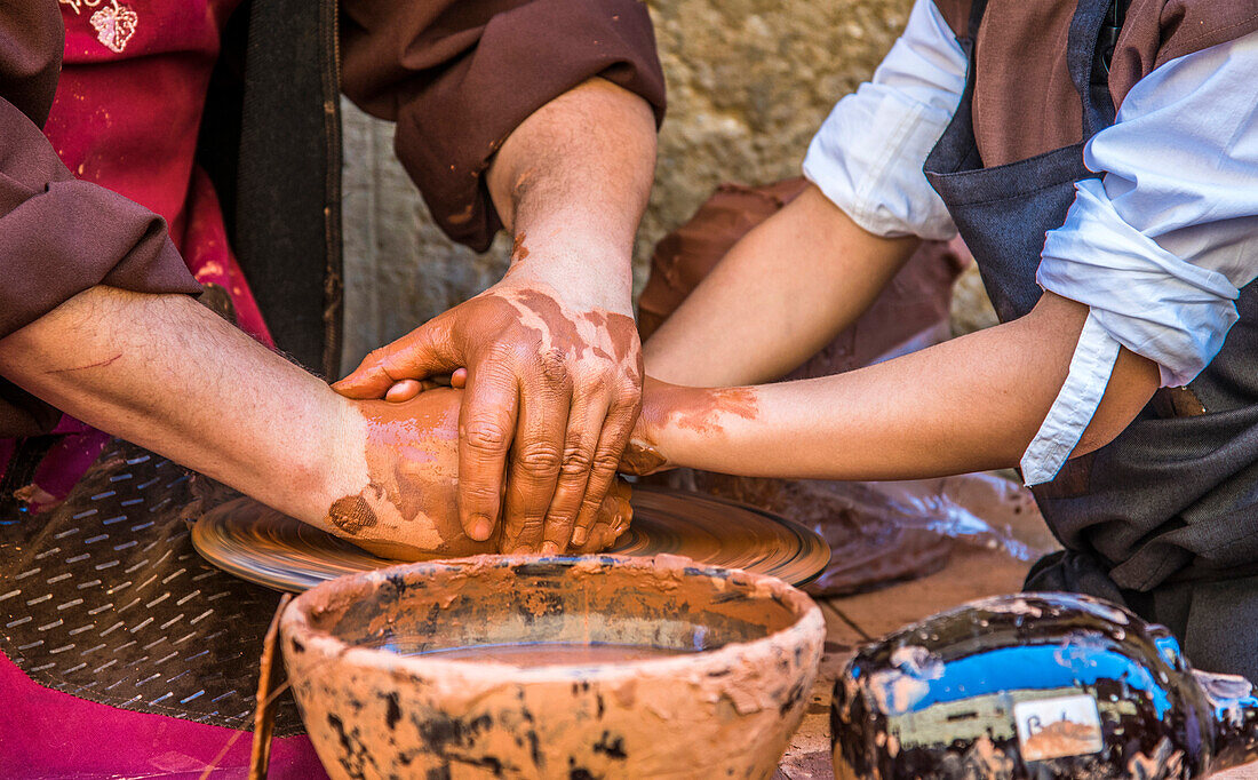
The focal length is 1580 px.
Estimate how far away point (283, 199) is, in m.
0.995
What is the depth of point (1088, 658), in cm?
51.7
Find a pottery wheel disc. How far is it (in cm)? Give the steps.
Pixel: (645, 536)
Edges: (198, 546), (817, 536)
Apparent size = √((817 − 198)² + (546 − 536)²) = 619 px
Real size ≈ 30.0 cm
Depth = focal length × real size / apparent size = 1580 × 30.0 / 619 = 76.6 cm
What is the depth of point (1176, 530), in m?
0.774
